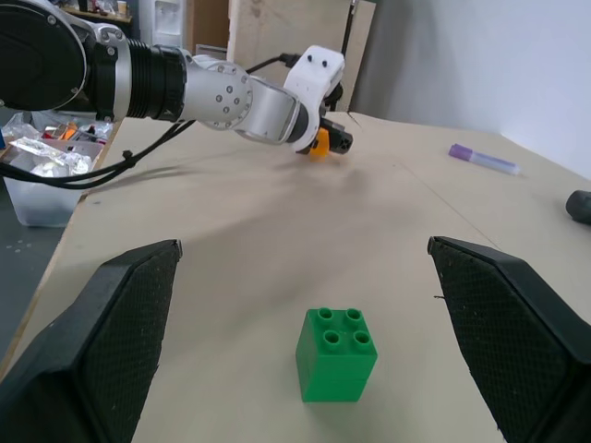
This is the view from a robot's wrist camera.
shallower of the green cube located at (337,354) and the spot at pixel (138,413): the spot at pixel (138,413)
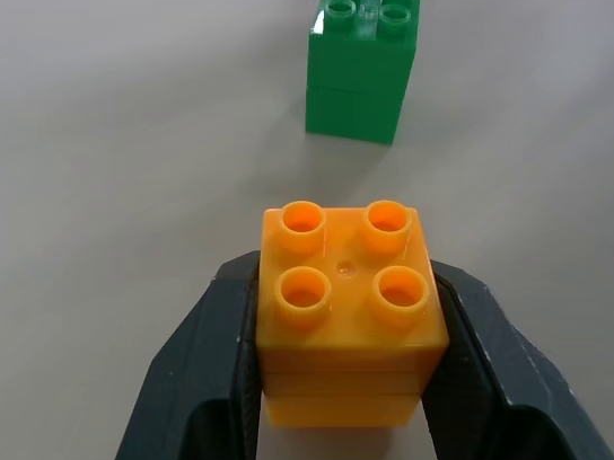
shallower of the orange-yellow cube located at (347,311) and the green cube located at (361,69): the orange-yellow cube
